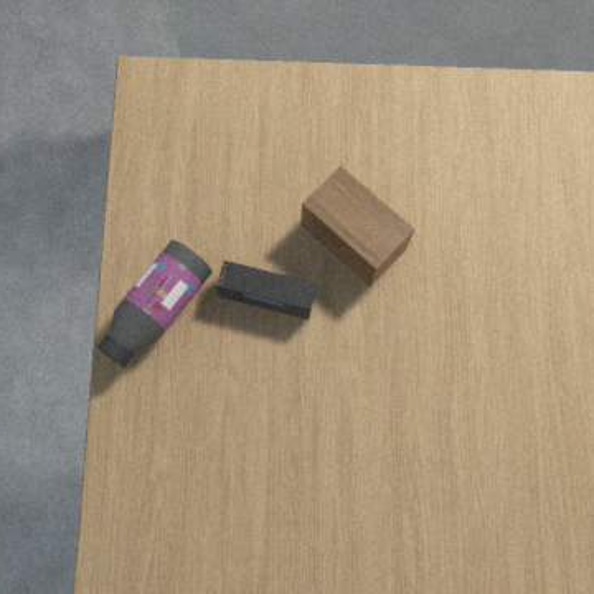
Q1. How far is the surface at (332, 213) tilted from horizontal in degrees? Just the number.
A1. 1

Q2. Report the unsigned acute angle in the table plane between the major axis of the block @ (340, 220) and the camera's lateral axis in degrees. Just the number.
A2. 43

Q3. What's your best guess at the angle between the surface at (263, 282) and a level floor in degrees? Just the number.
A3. 0

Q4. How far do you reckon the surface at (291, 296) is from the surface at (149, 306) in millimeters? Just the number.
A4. 121

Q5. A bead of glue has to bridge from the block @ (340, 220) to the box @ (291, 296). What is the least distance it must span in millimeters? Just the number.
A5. 40

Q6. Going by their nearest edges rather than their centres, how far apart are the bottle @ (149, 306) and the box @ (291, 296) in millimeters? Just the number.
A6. 8

